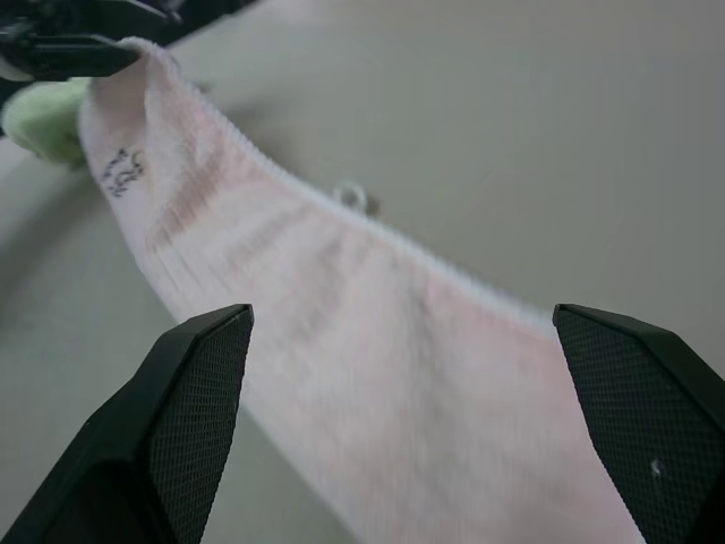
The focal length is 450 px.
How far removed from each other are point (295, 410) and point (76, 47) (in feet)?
1.005

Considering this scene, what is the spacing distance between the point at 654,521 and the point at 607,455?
1.4 centimetres

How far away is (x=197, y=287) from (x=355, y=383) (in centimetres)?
12.4

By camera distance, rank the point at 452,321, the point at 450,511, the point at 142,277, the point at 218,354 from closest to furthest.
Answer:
the point at 218,354, the point at 450,511, the point at 452,321, the point at 142,277

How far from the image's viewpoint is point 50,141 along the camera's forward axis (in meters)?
0.405

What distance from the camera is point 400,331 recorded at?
211mm

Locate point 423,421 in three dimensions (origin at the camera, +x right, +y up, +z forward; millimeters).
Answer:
(25, -59, 179)

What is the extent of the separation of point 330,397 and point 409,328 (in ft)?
0.160

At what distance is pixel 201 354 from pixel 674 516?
0.249 ft

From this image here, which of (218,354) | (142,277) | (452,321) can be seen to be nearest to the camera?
(218,354)

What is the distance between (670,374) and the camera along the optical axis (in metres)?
0.066

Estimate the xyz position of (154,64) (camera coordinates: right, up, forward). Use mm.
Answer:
(-164, 168, 349)

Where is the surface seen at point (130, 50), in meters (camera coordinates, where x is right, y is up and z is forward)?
(-0.175, 0.171, 0.334)

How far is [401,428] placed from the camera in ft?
0.587

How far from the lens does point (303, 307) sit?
0.234m

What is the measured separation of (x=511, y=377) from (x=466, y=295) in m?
0.049

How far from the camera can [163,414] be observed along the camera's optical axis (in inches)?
2.39

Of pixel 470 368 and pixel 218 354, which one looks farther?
pixel 470 368

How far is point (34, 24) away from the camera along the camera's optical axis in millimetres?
319

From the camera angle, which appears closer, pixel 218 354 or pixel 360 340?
pixel 218 354

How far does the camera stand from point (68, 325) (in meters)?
0.274

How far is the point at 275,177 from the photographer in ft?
1.075

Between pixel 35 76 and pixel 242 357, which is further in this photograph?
pixel 35 76
